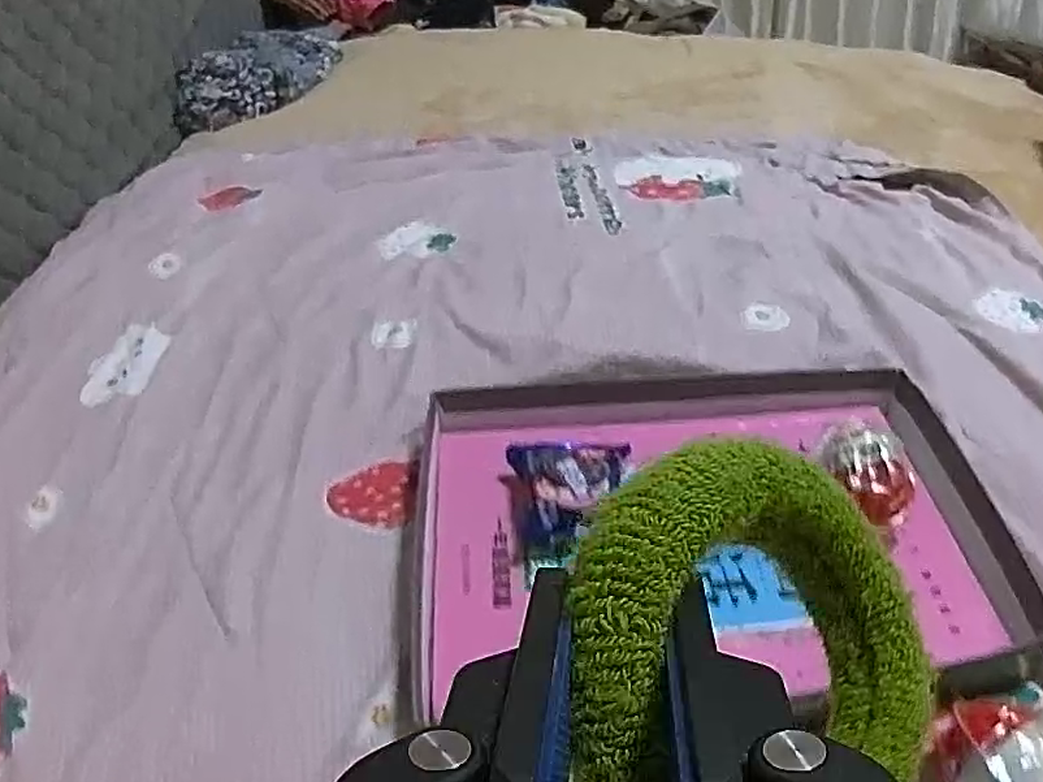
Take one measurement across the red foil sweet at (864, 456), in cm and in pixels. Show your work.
Actual size ≈ 5.9 cm
Endpoints: (840, 426), (908, 510)
Size in the image = √((908 − 840)² + (510 − 426)²) = 108 px
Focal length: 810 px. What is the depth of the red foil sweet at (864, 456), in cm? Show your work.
Distance from the camera = focal length × actual size ÷ size in the image = 810 × 5.9 ÷ 108 = 44.2 cm
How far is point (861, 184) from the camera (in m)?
0.833
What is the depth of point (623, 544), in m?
0.108
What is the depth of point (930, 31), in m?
2.650
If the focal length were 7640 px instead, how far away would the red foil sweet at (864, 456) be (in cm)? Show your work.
Distance from the camera = focal length × actual size ÷ size in the image = 7640 × 5.9 ÷ 108 = 417.4 cm
